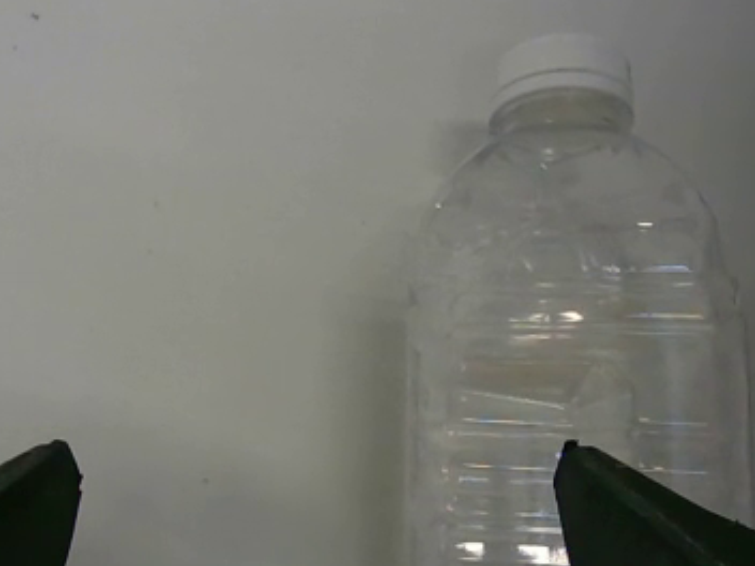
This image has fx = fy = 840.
In which direction and by how much should the end effector translate sideways to align with the white cap at (560, 58)? -> right 63 millimeters
Forward distance along the gripper's axis, fingertips to the white cap at (560, 58)? -> 122 millimeters
